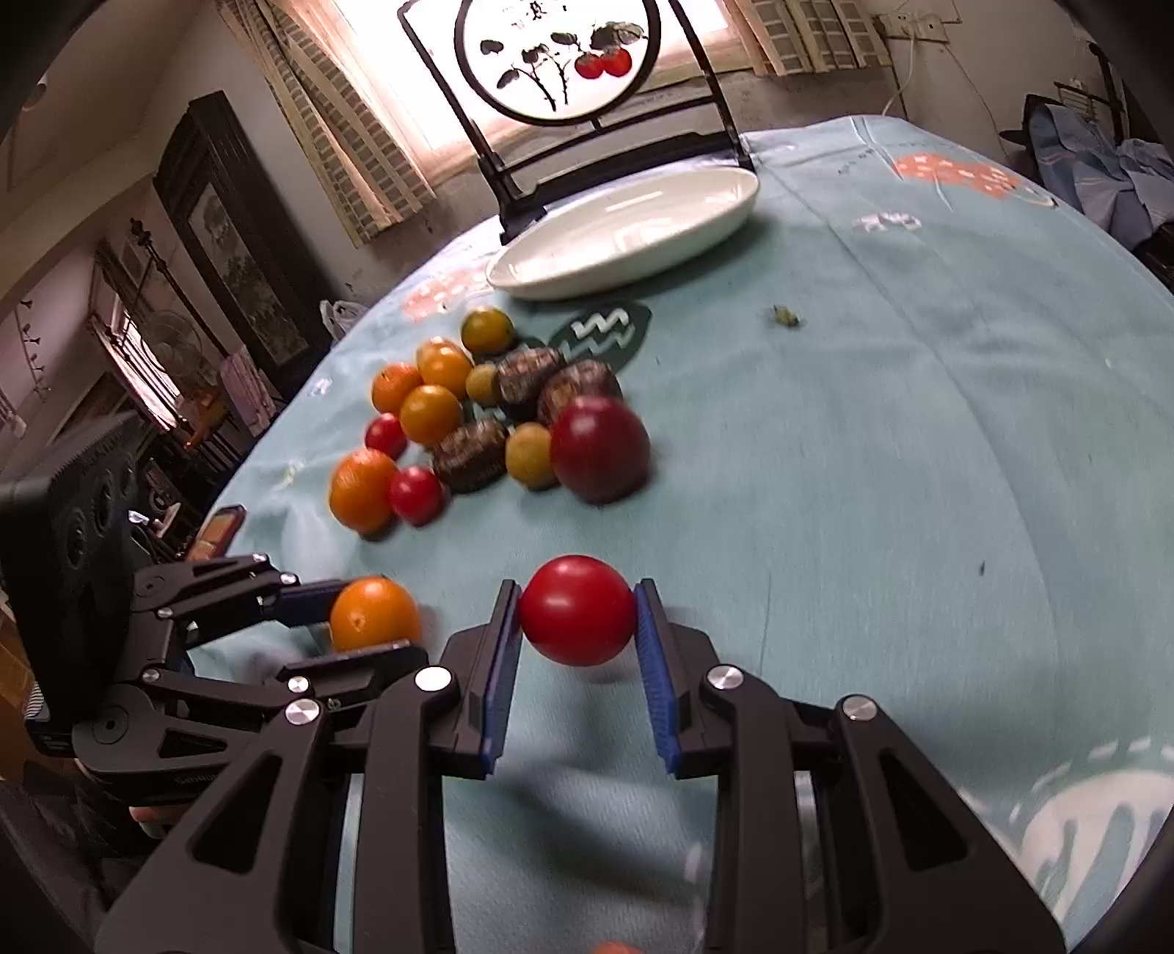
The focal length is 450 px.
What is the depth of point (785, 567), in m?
0.124
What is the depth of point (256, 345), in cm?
157.9
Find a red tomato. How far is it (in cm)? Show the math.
Pixel: (577, 621)
Edge pixels: (528, 581), (629, 642)
Apparent size = sqrt((629 - 528)^2 + (642 - 581)^2) = 118 px
Physical size ≈ 3.1 cm
Depth = focal length * physical size / apparent size = 450 * 3.1 / 118 = 11.8 cm
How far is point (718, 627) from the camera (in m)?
0.122
